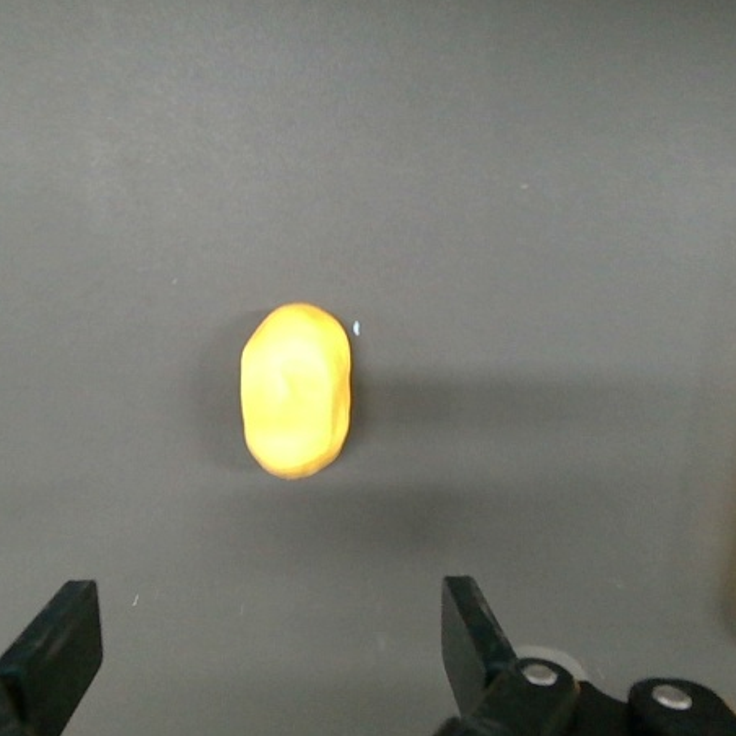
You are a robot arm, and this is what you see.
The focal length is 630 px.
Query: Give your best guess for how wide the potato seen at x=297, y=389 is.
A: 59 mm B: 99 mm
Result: A
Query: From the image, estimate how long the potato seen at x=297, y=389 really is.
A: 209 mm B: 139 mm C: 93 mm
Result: C
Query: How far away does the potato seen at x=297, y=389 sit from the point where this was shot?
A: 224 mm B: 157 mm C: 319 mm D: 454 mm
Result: C
